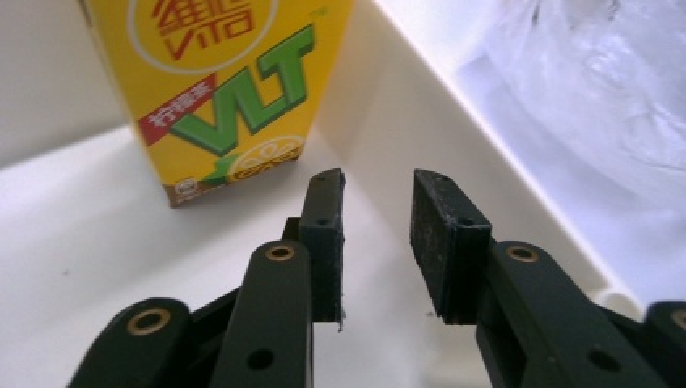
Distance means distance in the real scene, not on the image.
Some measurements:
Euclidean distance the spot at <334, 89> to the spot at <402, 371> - 12.7 centimeters
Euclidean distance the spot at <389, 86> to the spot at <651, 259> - 21.5 centimeters
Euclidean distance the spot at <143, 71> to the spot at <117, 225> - 8.7 centimeters
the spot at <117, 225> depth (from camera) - 14.3 centimeters
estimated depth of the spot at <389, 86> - 13.1 centimeters
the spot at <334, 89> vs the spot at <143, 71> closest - the spot at <143, 71>
